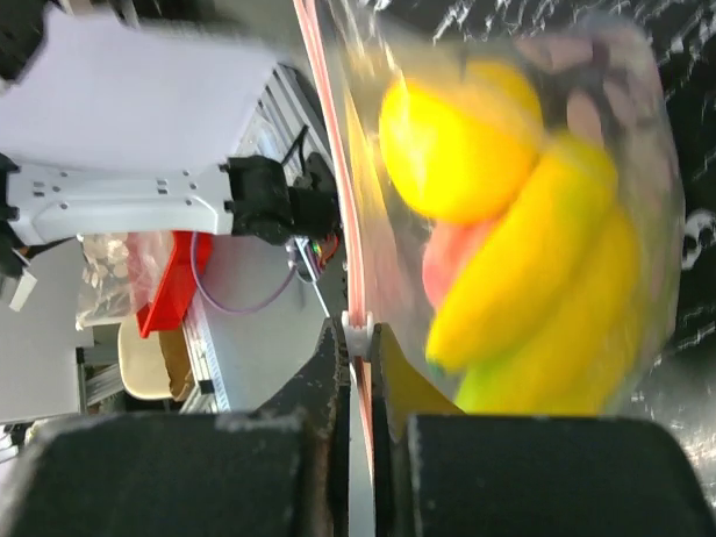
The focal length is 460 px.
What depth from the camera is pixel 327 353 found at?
11.1 centimetres

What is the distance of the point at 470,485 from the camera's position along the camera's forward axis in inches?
1.22

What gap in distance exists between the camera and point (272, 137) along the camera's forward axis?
73.6cm

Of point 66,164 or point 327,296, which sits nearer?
point 327,296

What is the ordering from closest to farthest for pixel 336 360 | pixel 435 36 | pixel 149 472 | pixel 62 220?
pixel 149 472 → pixel 336 360 → pixel 62 220 → pixel 435 36

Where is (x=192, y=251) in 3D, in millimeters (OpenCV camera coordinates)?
(-269, -27, 745)

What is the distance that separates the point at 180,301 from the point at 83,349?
61.95 inches

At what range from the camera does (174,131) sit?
764 mm

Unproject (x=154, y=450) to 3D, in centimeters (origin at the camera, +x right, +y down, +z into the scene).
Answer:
(-1.5, 1.3, 3.3)

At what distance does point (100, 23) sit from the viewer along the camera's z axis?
59.8cm

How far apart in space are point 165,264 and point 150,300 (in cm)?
15.3

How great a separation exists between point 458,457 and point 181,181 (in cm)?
48.2

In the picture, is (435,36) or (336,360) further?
(435,36)

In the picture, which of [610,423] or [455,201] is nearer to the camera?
[610,423]

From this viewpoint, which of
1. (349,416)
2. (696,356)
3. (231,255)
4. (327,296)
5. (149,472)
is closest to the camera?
(149,472)

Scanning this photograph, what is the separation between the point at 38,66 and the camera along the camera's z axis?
1.975ft

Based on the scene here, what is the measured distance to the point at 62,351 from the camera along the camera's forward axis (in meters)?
2.11

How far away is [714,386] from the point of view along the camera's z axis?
279 millimetres

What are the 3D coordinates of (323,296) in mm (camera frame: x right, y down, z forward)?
(-45, 37, 602)

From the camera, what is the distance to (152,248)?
34.53 inches

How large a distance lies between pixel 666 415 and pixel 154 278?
89.4cm

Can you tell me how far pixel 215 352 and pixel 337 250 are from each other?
411mm

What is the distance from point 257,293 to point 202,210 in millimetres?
295
